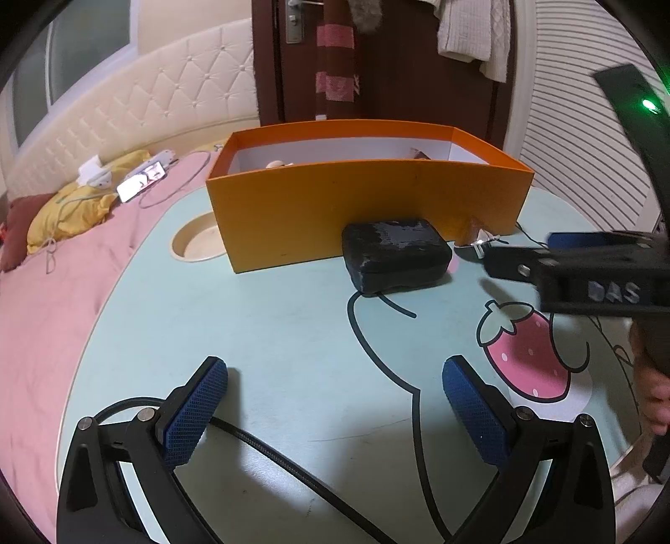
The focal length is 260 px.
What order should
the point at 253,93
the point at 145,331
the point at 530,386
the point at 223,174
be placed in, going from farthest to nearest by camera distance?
the point at 253,93 → the point at 223,174 → the point at 145,331 → the point at 530,386

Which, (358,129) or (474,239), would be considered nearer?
(474,239)

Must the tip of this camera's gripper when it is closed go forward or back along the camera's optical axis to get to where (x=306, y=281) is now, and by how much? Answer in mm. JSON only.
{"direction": "forward", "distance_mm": 23}

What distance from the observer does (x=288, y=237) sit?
0.487 feet

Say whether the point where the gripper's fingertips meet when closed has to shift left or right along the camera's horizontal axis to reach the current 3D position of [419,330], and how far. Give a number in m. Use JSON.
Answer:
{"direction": "right", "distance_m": 0.044}

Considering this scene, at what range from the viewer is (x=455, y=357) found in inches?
3.84

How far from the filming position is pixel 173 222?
0.217 meters

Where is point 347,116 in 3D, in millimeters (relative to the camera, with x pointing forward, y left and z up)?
(549, -31, 423)

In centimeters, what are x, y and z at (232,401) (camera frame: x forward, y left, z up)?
(10.0, 4.6, -5.2)

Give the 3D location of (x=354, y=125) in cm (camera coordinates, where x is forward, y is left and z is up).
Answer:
(21.2, -1.9, 15.1)

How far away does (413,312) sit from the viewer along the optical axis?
13.5 cm

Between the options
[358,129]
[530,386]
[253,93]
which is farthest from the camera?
[253,93]

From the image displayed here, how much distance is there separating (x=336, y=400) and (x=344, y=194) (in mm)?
104

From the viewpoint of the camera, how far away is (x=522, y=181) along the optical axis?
0.150 m

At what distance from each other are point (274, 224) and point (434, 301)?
0.331ft

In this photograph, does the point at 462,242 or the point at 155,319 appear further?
the point at 462,242

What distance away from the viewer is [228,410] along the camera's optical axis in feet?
0.318

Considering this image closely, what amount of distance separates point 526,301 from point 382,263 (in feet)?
0.351

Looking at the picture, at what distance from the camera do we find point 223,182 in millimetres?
115

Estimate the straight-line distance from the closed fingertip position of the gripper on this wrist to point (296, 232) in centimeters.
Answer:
7.0

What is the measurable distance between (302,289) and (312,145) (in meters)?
0.150

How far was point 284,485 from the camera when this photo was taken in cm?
7.5

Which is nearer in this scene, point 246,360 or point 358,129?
point 246,360

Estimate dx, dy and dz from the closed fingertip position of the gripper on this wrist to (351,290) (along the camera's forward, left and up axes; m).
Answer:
(0.018, -0.010, 0.031)

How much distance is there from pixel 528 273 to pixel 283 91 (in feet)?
2.467

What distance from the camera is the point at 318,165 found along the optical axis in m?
0.119

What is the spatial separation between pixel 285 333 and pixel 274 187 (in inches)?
2.96
